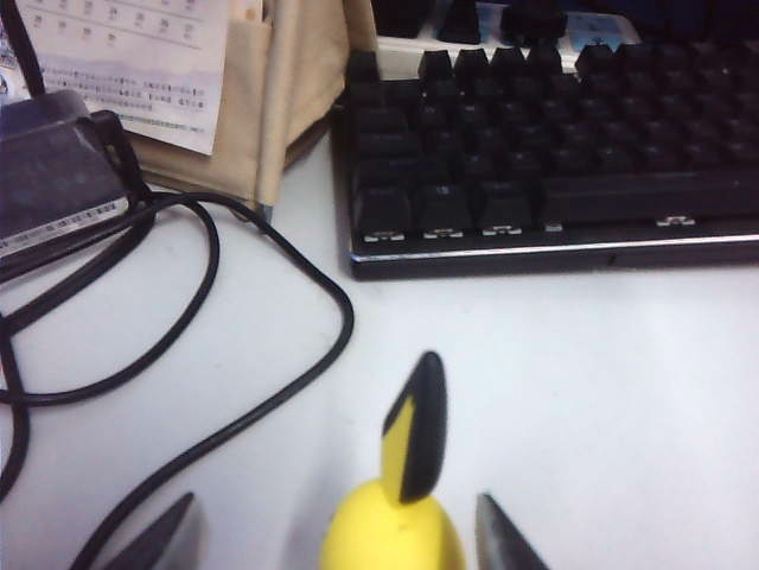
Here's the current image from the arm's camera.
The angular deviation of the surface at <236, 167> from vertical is 22 degrees.
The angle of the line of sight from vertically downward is 46 degrees.
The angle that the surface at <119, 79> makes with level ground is 61 degrees.
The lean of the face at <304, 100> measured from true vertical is 3 degrees.
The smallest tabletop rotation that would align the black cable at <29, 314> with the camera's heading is 26 degrees.
